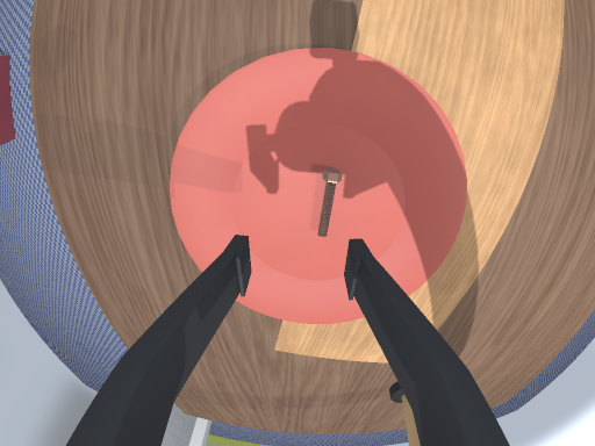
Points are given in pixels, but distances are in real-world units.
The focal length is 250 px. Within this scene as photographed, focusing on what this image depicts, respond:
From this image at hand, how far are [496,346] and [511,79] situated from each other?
0.418 meters

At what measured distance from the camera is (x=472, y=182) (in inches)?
7.26

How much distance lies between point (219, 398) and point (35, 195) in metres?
1.708

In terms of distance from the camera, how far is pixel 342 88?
0.151 metres

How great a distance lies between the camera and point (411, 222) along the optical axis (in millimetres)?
200

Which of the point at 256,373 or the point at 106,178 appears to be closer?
the point at 106,178

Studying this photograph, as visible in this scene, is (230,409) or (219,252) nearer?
(219,252)

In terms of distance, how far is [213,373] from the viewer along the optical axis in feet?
1.226

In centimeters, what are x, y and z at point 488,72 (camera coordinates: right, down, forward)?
(15.6, -12.2, 13.7)

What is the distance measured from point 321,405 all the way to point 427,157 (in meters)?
0.488

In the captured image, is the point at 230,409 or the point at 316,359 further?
the point at 230,409

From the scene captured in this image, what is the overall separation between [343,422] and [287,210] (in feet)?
1.884

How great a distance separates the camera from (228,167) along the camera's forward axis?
0.620 feet

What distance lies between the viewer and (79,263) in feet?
0.905

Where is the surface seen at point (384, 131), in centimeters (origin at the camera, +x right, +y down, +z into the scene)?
(6.3, -6.6, 16.7)

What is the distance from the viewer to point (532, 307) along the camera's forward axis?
0.260 metres

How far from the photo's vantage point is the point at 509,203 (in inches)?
7.43
